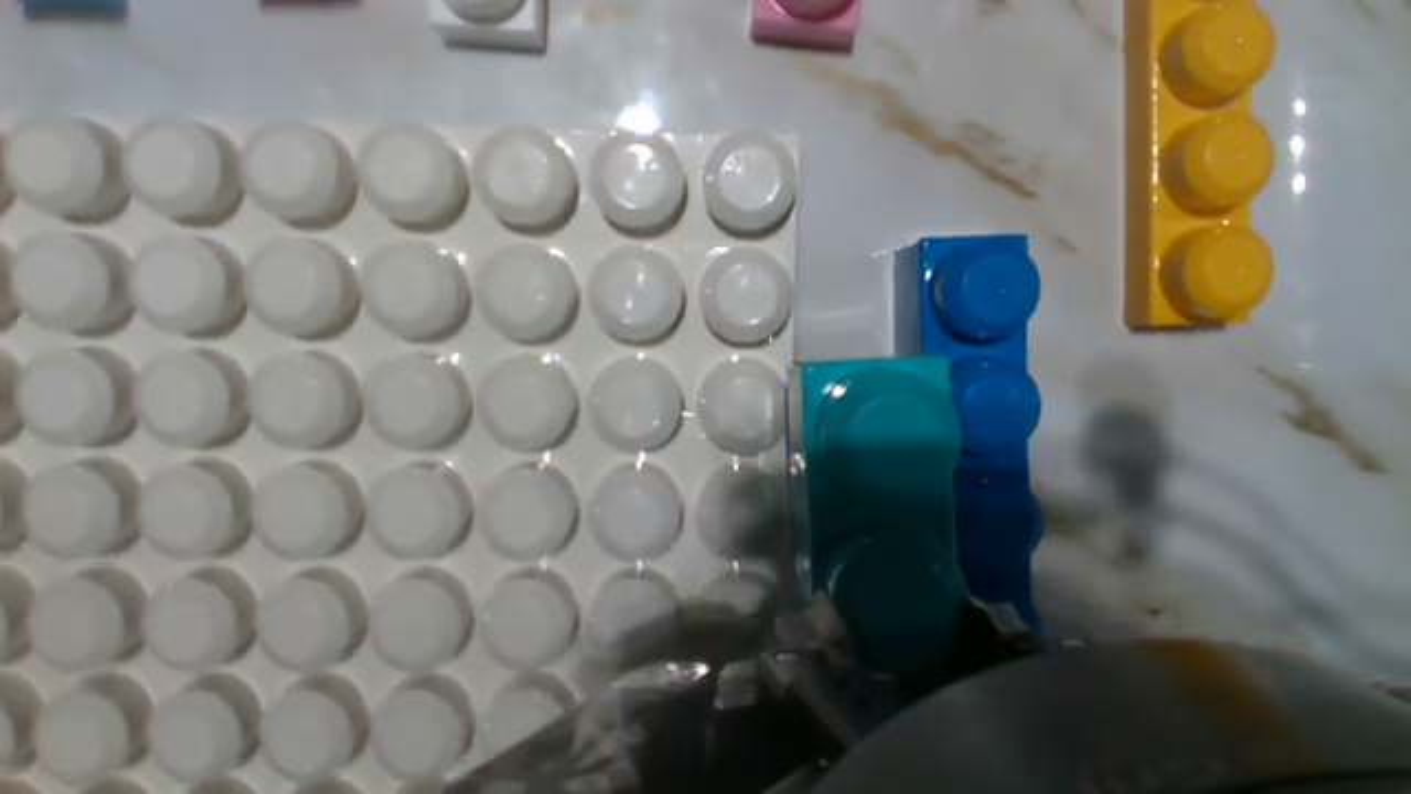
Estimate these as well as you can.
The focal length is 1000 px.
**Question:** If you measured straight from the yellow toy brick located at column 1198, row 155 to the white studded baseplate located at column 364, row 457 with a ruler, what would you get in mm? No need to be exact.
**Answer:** Approximately 258 mm

